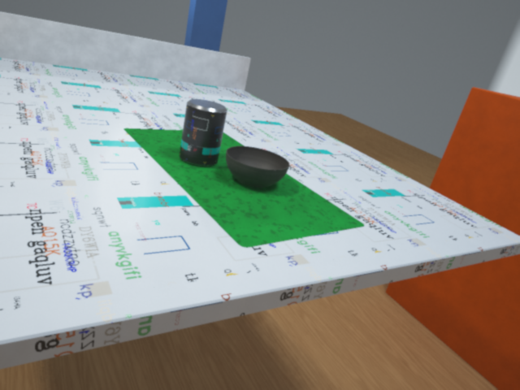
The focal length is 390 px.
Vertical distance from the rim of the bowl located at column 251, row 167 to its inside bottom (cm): 4 cm
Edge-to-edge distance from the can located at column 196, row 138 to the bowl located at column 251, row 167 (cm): 2 cm
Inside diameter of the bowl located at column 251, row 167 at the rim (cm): 11 cm
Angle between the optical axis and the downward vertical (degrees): 67 degrees
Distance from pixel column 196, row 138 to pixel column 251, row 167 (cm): 12 cm
